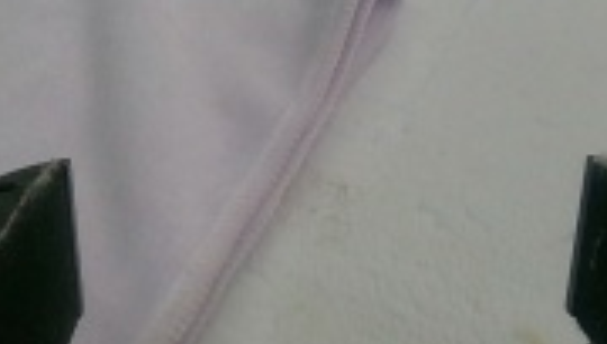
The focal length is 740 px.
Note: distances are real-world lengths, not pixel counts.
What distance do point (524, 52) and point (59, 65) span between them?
0.146m

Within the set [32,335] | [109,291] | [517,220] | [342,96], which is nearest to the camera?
[32,335]

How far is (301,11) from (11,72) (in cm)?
9.6

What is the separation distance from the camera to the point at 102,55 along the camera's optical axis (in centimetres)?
22.8

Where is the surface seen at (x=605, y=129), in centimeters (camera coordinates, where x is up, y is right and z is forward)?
(1.2, 8.4, 21.3)

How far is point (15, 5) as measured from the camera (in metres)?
0.246

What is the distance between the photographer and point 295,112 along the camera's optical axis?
21.3 cm

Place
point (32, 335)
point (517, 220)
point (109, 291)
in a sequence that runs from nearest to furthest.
point (32, 335) → point (109, 291) → point (517, 220)

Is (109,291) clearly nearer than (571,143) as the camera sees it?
Yes

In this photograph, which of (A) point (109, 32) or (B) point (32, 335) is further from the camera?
(A) point (109, 32)

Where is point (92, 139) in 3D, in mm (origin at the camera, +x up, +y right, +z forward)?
(9, -60, 202)

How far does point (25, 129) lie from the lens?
0.204 meters

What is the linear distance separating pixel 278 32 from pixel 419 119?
5.8cm

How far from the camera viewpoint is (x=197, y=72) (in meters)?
0.224

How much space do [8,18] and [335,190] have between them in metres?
0.130

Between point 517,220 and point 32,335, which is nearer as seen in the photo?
point 32,335

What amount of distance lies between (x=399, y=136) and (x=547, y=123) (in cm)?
4.3

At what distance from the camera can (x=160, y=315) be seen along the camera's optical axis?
6.50 inches

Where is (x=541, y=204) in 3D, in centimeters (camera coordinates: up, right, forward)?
(-0.8, 6.0, 19.3)

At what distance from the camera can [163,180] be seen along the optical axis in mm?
193

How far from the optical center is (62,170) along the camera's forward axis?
0.101m

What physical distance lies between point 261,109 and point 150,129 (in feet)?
0.107

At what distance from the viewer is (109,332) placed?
0.161m
